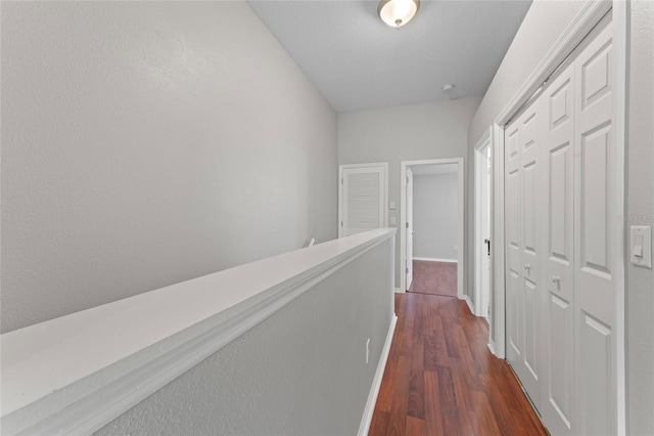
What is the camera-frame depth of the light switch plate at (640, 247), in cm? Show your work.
Edges: (640, 225), (641, 266)
Real size across the line of sight ≈ 12.6 cm
Size in pixels = √((641 − 640)² + (266 − 225)²) = 41 px
Focal length ≈ 270 px
Depth = focal length × real size / size in pixels = 270 × 12.6 / 41 = 83.0 cm
